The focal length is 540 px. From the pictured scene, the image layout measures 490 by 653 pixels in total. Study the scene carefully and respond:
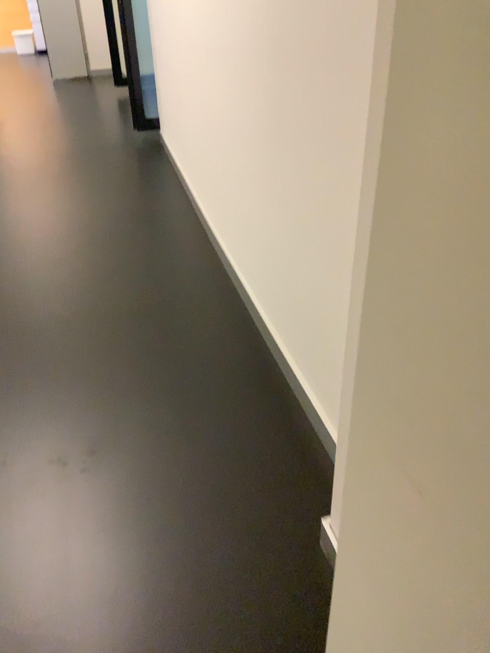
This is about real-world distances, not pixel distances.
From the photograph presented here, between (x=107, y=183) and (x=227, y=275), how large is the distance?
1.51 metres

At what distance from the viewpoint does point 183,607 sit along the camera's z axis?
1142 mm

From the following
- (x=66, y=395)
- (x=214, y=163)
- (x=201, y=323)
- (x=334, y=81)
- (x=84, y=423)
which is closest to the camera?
(x=334, y=81)

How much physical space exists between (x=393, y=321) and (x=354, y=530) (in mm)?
337

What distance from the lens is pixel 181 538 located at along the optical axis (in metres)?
1.28

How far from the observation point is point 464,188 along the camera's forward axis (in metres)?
0.38

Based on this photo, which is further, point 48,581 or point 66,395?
point 66,395

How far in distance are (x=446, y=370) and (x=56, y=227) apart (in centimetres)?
276

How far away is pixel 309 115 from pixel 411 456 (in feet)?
3.09

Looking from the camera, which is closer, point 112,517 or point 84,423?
point 112,517

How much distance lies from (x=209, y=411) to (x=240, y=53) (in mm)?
1127

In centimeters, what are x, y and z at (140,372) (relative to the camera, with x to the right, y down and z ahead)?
(-35, 18, 182)

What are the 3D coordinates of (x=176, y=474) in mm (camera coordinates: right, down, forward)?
(-181, 413, 1448)

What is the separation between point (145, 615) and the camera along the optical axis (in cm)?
113

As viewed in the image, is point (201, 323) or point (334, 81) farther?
point (201, 323)

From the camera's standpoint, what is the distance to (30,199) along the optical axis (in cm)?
325

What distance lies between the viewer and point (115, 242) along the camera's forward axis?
268cm

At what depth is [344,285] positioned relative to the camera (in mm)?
1206

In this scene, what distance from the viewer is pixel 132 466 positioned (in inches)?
58.1

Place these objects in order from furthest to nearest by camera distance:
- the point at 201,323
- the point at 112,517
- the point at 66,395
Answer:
the point at 201,323 > the point at 66,395 > the point at 112,517

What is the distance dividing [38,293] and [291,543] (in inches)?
61.2

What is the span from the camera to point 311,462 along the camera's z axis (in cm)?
146

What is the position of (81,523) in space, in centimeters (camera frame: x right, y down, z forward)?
(-40, 50, 132)
